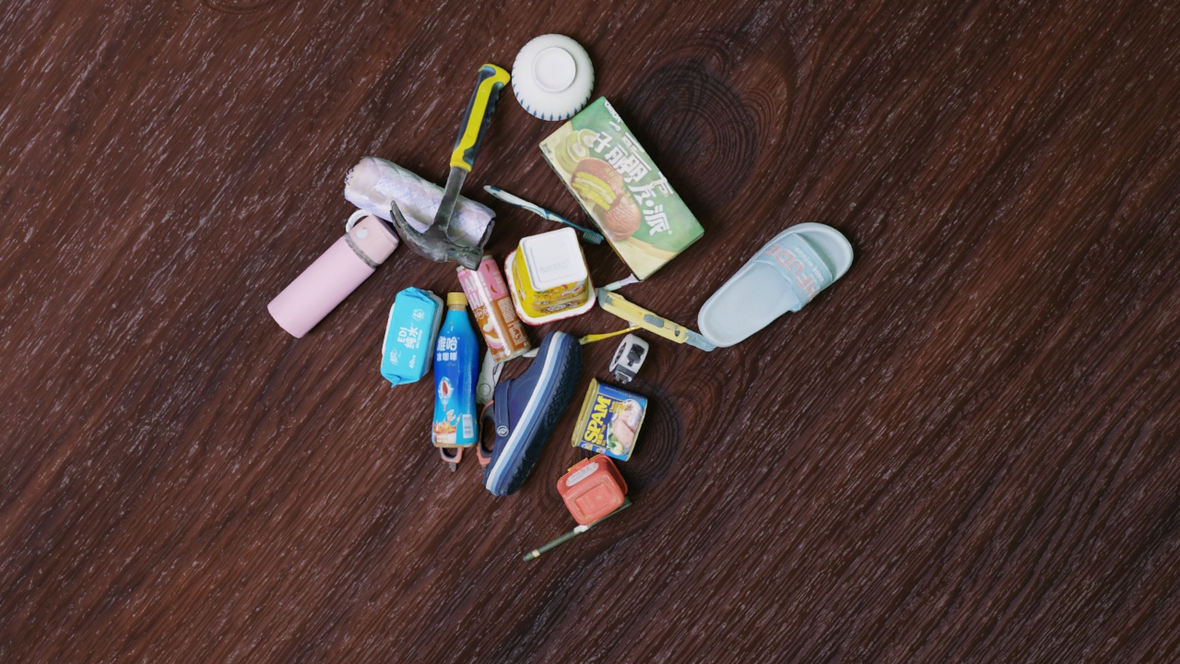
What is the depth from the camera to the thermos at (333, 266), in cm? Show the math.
Edge pixels: (385, 221), (280, 326)
Physical size across the line of sight ≈ 20.9 cm
Apparent size = √((385 - 280)² + (326 - 221)²) = 148 px
Focal length ≈ 850 px
Depth = focal length × physical size / apparent size = 850 × 20.9 / 148 = 120.0 cm
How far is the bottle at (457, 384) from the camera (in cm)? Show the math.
Edge pixels: (457, 304), (454, 447)
Physical size across the line of sight ≈ 20.2 cm
Apparent size = √((457 - 454)² + (447 - 304)²) = 143 px
Depth = focal length × physical size / apparent size = 850 × 20.2 / 143 = 120.1 cm
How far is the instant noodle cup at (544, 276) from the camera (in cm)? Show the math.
Edge pixels: (538, 234), (560, 320)
Physical size across the line of sight ≈ 12.1 cm
Apparent size = √((560 - 538)² + (320 - 234)²) = 89 px
Depth = focal length × physical size / apparent size = 850 × 12.1 / 89 = 115.6 cm
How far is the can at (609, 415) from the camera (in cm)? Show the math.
Edge pixels: (620, 388), (598, 453)
Physical size across the line of sight ≈ 9.9 cm
Apparent size = √((620 - 598)² + (453 - 388)²) = 69 px
Depth = focal length × physical size / apparent size = 850 × 9.9 / 69 = 122.0 cm
